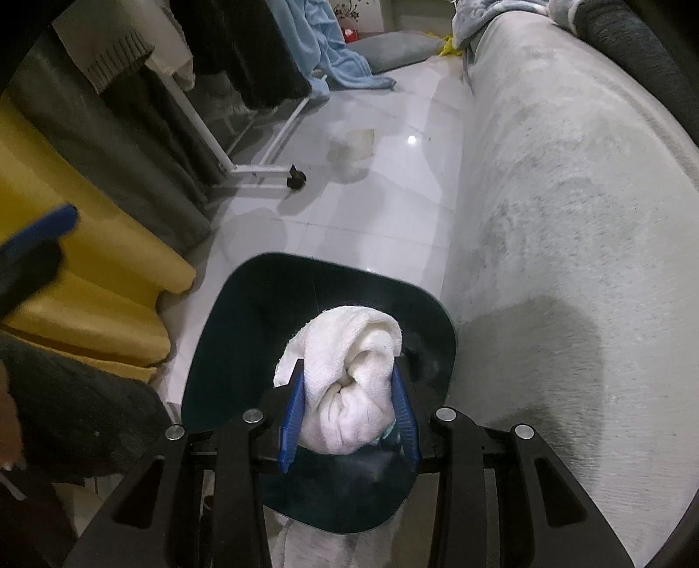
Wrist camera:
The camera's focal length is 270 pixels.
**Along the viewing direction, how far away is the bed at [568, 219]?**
8.5 cm

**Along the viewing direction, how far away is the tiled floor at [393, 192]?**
58.1 cm

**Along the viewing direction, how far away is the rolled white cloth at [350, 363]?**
10.3 cm

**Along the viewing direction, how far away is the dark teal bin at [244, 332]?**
27.9 cm

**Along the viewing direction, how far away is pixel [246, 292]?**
26.3 cm

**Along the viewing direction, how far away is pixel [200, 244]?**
64.4 cm

